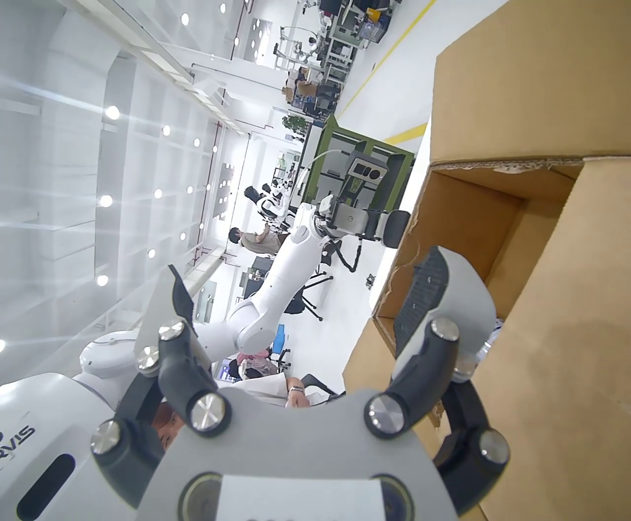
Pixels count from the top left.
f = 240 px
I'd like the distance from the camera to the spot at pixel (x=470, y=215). Somewhere near 13 inches.
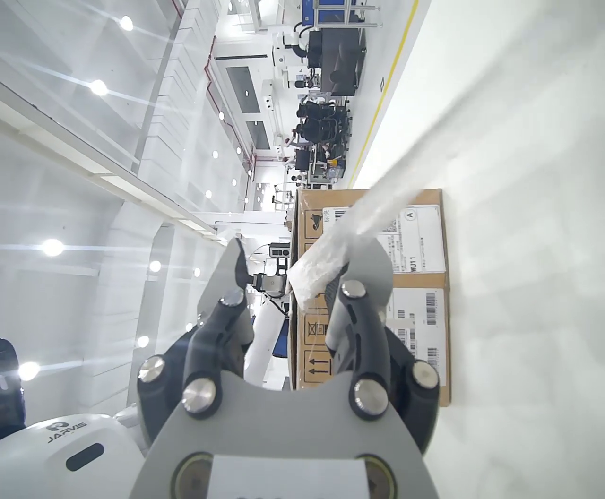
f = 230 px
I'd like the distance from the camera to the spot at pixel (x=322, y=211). Somewhere near 10 inches.
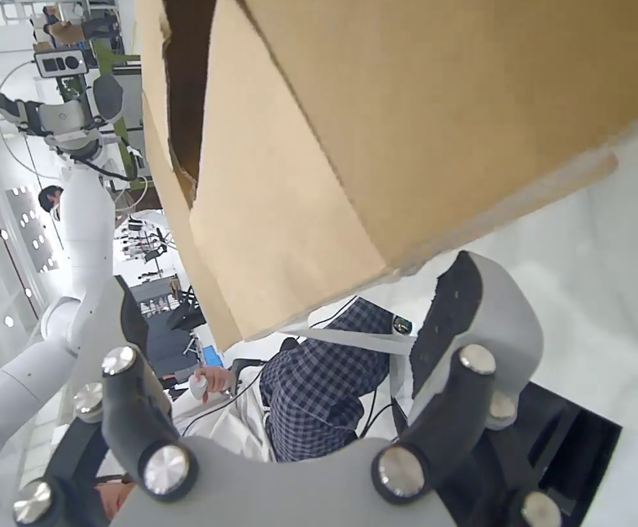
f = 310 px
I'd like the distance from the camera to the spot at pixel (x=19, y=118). Somewhere near 13 inches.
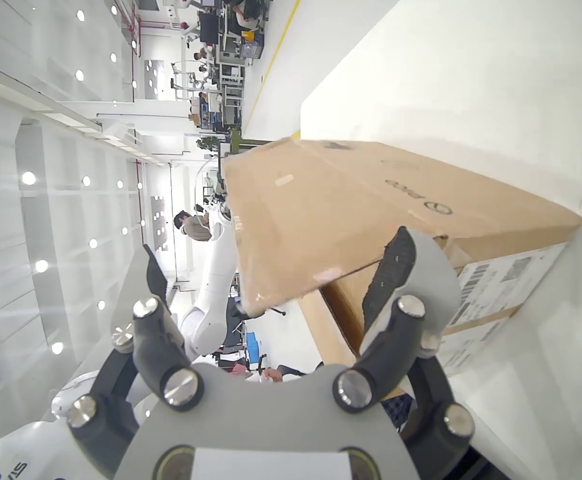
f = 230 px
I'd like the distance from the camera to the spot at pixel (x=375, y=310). Somewhere near 3 inches.
